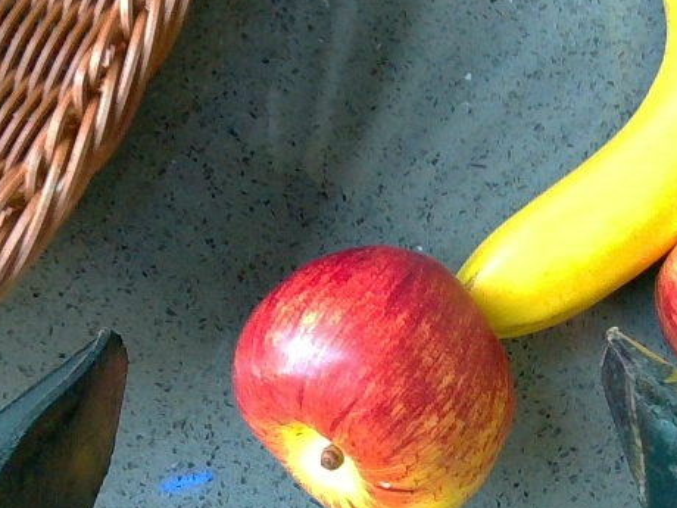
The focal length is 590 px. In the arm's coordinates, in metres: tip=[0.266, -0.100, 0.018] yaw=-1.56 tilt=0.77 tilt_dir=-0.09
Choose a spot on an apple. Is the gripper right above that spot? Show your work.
Apple: pixel (373, 379)
Spot straight below the gripper: (328, 356)
Error right in the picture ~ 0.009 m
Error up in the picture ~ -0.005 m
Picture right, in the arm's axes = (cos(yaw), sin(yaw)) = (cos(-1.56), sin(-1.56)) = (0.011, -1.000)
Picture up, in the arm's axes = (-sin(yaw), cos(yaw)) = (1.000, 0.011)
Move = error right * picture right + error up * picture up = 0.009 * (0.011, -1.000) + (-0.005) * (1.000, 0.011) = (-0.005, -0.009) m
New position = tip + move = (0.266, -0.100) + (-0.005, -0.009) = (0.261, -0.109) m
Length of the move = sqrt((-0.005)**2 + (-0.009)**2) = 0.010 m
Lined up (within 0.02 m)? 0.010 < 0.02, so yes
